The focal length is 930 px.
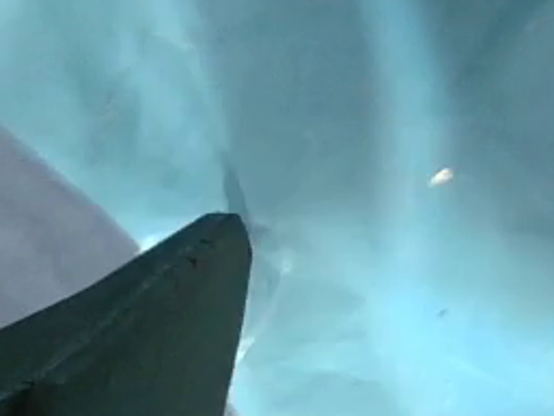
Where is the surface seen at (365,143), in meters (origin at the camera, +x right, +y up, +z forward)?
(0.014, 0.010, 0.146)

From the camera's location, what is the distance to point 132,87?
162 millimetres

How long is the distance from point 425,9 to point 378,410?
87 mm

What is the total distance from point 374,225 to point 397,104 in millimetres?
24

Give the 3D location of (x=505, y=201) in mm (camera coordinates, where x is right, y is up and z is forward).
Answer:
(36, 1, 145)

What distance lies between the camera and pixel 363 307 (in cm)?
16.7

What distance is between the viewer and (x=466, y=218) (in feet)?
0.488

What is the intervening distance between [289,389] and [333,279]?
0.031 m

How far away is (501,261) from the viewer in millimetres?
153

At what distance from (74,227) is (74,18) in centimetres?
5.5

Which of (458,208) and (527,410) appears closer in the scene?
(458,208)

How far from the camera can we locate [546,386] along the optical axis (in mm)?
170

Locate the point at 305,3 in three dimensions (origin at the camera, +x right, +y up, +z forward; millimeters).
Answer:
(4, 30, 137)

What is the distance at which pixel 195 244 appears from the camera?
0.469 ft

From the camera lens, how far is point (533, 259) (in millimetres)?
151

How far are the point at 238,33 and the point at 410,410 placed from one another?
3.27 inches

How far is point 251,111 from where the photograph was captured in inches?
5.96

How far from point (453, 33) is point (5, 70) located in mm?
87

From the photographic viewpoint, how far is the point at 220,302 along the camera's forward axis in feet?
0.472
